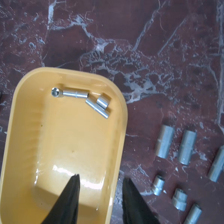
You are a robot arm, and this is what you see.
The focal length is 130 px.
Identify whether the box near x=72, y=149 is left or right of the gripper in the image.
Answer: Left
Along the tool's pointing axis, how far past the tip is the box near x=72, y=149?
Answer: ~11.5 centimeters
